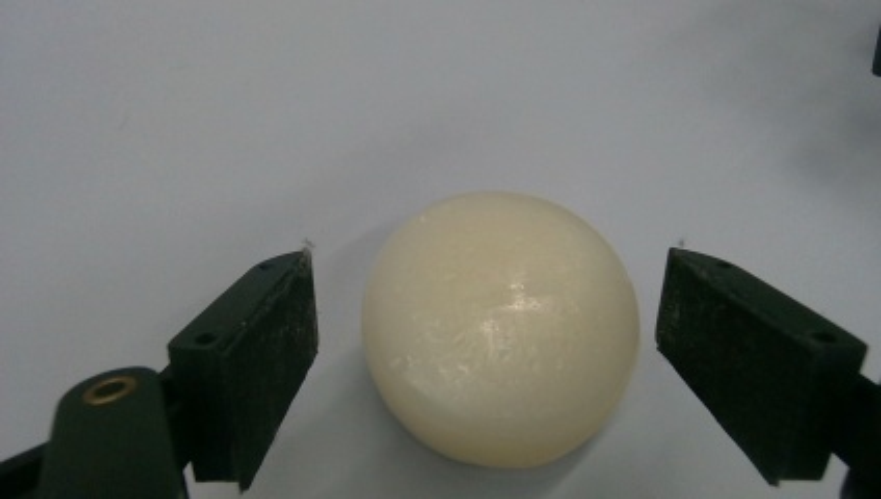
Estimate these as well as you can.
Question: gripper aperture needed for the cream ball located at (499, 317), in centimeters? No need to be exact. Say it as you would aloud.
Answer: Six centimetres

Question: how far away is the cream ball located at (499, 317) from the camera in this shot
Report lengths in centimeters. No need to be exact. Say it as you would aloud.
Answer: Ten centimetres

